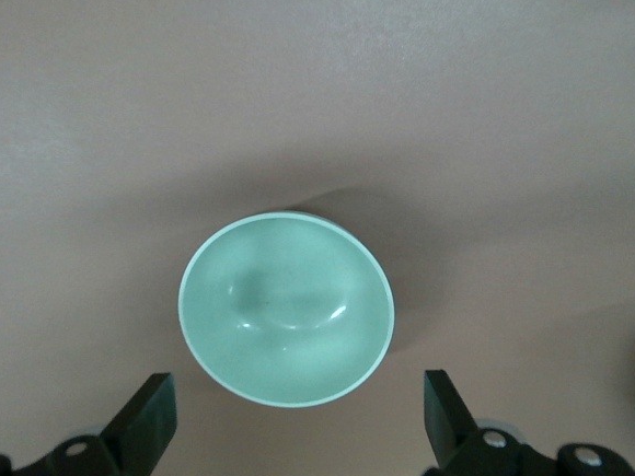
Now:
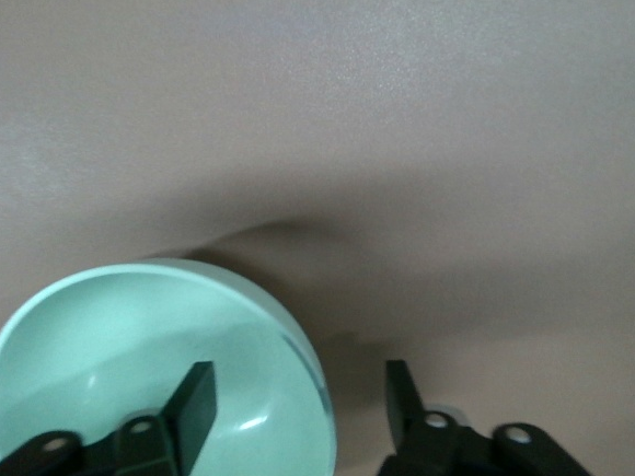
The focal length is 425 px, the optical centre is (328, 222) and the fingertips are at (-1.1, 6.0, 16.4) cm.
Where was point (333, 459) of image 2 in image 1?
[388, 342]
